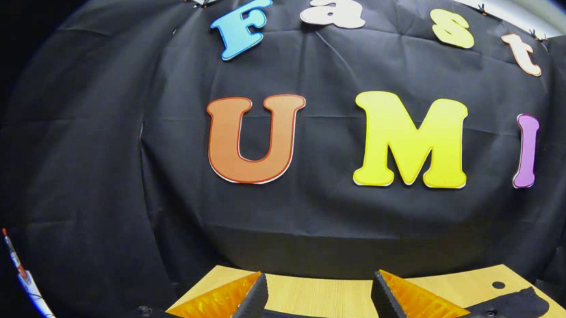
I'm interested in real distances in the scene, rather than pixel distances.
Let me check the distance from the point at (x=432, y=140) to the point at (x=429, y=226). 27.0cm
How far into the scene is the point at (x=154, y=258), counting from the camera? 63.1cm
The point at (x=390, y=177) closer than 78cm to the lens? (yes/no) yes
